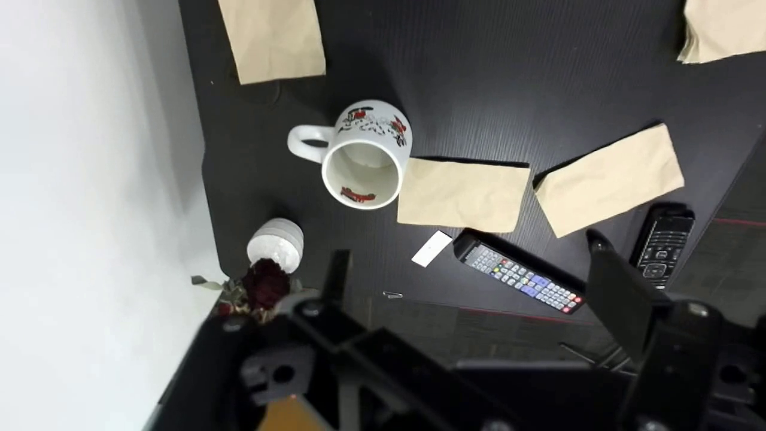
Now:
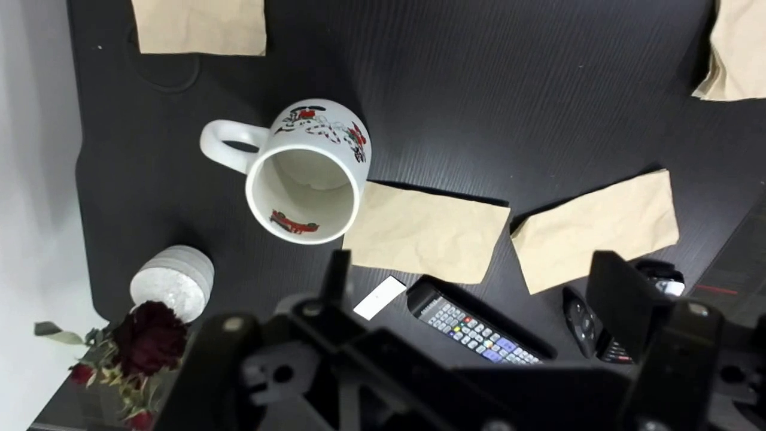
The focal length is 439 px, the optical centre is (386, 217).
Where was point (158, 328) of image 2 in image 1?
[270, 277]
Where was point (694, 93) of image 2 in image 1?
[678, 58]
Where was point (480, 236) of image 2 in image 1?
[508, 193]
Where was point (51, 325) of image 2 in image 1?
[200, 278]
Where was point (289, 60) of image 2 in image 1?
[344, 73]
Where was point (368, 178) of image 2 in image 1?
[412, 155]
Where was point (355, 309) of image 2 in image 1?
[412, 260]
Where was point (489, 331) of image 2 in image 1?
[524, 270]
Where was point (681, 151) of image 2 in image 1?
[676, 107]
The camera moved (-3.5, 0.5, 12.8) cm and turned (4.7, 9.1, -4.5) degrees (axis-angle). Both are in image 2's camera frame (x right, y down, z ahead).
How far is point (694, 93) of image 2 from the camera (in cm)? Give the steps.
Same point in image 1: (678, 58)
Lens distortion: small
Without the rotation = (678, 58) rotated by (-4.7, -9.1, 4.5) degrees = (590, 127)
Disparity in x = 590 − 694 = -104 px
Pixels from centre = 590 − 386 = 204 px
Depth = (focal length × move right − pixels from centre × move ahead) ÷ disparity = (439 × (-3.5) − 204 × 12.8) ÷ (-104) = (-1536.5 − 2611.2) ÷ (-104) = -4147.7 ÷ (-104) = 39.9 cm
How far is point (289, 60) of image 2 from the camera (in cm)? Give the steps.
Same point in image 1: (344, 73)
Lens distortion: small
Without the rotation = (344, 73) rotated by (-4.7, -9.1, 4.5) degrees = (284, 103)
Disparity in y = 103 − 60 = 43 px
Pixels from centre = 103 − 217 = -114 px
Depth = (focal length × move down − pixels from centre × move ahead) ÷ disparity = (439 × 0.5 − (-114) × 12.8) ÷ 43 = (219.5 − (-1459.2)) ÷ 43 = 1678.7 ÷ 43 = 39.0 cm
